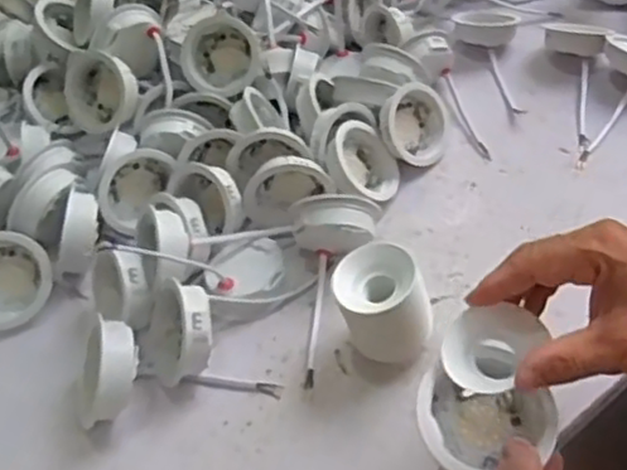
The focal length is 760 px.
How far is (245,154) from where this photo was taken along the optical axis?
64.2 centimetres

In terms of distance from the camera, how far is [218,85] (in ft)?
2.306

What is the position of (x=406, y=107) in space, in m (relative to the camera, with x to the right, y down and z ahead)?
(0.084, -0.114, 0.668)

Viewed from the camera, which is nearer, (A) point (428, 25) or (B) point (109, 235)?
(B) point (109, 235)

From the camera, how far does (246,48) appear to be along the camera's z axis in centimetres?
68.9

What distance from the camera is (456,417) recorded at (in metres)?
0.414

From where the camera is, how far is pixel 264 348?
57.8 centimetres

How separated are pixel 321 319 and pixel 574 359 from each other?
23.7cm

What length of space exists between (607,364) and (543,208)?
0.846 feet

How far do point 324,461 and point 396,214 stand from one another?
0.674 ft

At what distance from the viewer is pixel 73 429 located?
562 millimetres

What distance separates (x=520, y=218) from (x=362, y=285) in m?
0.161

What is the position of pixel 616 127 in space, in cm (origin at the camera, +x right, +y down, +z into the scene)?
(27.0, -9.4, 64.2)

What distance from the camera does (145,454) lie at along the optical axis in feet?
1.771

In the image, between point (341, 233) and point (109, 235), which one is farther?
point (109, 235)

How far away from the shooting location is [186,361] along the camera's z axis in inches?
21.29

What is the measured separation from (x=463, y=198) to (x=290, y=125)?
0.183 metres

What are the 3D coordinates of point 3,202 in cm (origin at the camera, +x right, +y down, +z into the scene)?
(-25.5, -3.1, 67.9)

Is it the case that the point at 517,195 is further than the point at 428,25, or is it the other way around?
the point at 428,25

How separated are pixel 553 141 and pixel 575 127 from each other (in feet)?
0.089

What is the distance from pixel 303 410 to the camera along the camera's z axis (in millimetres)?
537

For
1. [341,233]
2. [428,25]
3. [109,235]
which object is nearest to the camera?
[341,233]

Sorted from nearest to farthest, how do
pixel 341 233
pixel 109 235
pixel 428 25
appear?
pixel 341 233
pixel 109 235
pixel 428 25
